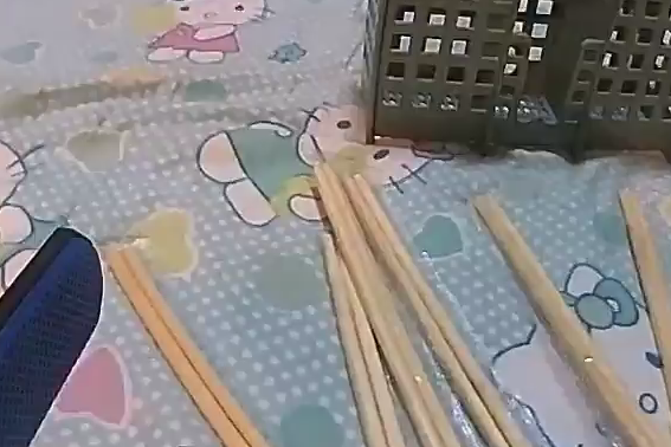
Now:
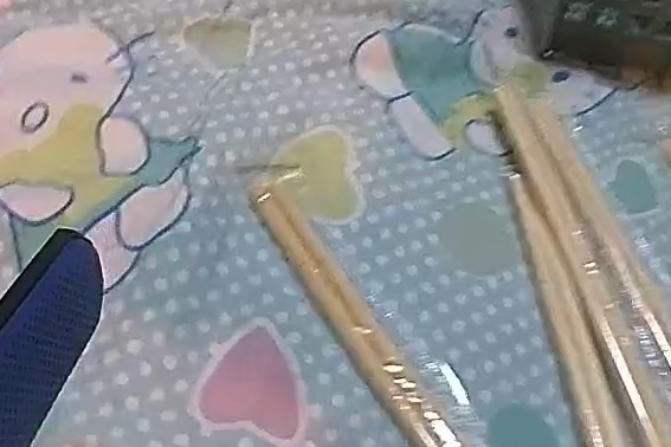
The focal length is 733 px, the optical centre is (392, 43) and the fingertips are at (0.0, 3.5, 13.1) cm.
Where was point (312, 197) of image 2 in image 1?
[155, 258]
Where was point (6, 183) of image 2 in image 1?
out of view
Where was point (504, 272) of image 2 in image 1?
[309, 307]
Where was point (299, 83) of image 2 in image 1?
[154, 177]
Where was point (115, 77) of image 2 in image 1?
[11, 179]
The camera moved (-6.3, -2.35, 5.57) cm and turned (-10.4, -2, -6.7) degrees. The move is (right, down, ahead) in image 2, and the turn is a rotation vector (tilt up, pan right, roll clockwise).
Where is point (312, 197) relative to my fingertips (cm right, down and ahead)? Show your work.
In image 1: (155, 258)
Lens distortion: too large to triangulate
Depth by eye: about 21.6 cm
Right of the camera = (x - centre x) * depth / focal length = (312 - 392) * 21.6 / 733 = -2.4 cm
Down from the camera = (y - centre y) * depth / focal length = (197 - 43) * 21.6 / 733 = 4.5 cm
Offset = (right, down, depth) - fingertips = (-2.4, 4.5, 21.6) - (0.0, 3.5, 13.1) = (-2.4, 1.0, 8.5) cm
Between the fingers? no
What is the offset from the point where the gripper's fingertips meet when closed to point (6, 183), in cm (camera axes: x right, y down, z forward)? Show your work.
In image 1: out of view, so can't triangulate
Depth by eye: about 18.4 cm
Right of the camera: about -10.9 cm
Down from the camera: about 4.0 cm
Offset = (right, down, depth) - fingertips = (-10.9, 4.0, 18.4) - (0.0, 3.5, 13.1) = (-10.9, 0.5, 5.3) cm
Between the fingers? no
